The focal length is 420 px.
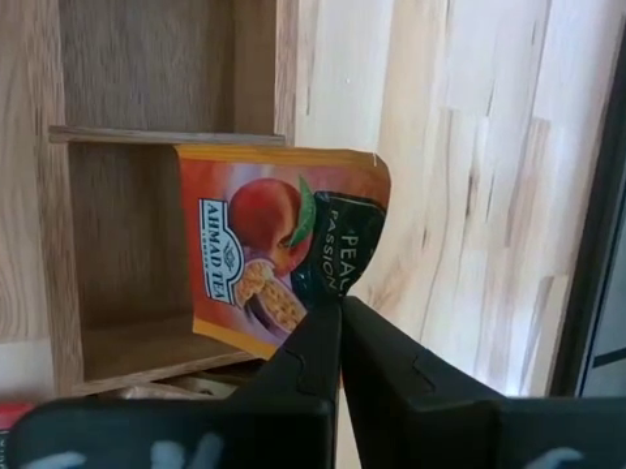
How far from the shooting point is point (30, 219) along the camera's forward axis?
151mm

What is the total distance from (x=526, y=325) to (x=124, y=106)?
32.4 centimetres

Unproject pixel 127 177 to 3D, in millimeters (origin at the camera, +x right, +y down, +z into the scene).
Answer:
(-72, -22, 161)

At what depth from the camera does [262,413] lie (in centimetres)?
3.5

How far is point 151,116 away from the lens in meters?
0.16

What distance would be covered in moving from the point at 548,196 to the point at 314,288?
277 mm

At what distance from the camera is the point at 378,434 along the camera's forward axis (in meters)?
0.07

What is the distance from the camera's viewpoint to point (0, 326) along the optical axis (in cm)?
15.2

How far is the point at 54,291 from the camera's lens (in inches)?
4.69

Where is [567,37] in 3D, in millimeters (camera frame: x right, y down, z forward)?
(175, -136, 297)

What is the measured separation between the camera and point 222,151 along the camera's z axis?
11.7 centimetres

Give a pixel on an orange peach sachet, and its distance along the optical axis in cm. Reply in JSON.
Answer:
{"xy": [270, 235], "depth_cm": 11.4}

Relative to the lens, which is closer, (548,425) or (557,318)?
(548,425)

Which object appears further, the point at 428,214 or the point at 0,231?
the point at 428,214

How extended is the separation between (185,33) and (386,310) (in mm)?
181

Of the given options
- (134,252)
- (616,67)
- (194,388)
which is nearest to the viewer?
(194,388)

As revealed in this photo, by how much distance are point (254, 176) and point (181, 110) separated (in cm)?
7.6

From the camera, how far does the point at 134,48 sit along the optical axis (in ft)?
0.51
